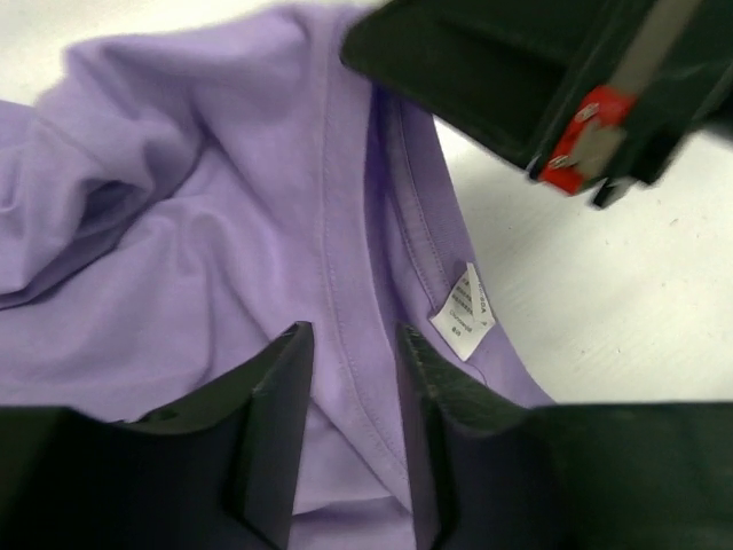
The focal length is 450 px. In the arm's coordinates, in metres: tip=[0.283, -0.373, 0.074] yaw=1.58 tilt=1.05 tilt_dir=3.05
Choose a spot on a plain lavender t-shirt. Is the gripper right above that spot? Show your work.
Plain lavender t-shirt: pixel (212, 188)
Going straight down, the gripper lands at: (343, 333)
Error right in the picture: about -0.057 m
Error up in the picture: about 0.066 m
Picture right, in the arm's axes = (cos(yaw), sin(yaw)) = (cos(1.58), sin(1.58)) = (-0.009, 1.000)
Picture up, in the arm's axes = (-sin(yaw), cos(yaw)) = (-1.000, -0.009)
Move = error right * picture right + error up * picture up = -0.057 * (-0.009, 1.000) + 0.066 * (-1.000, -0.009) = (-0.065, -0.058) m
Goal = tip + move = (0.283, -0.373) + (-0.065, -0.058) = (0.218, -0.431) m
Length of the move = sqrt((-0.065)^2 + (-0.058)^2) = 0.087 m
Lined up (within 0.02 m)? 0.087 >= 0.02, so no
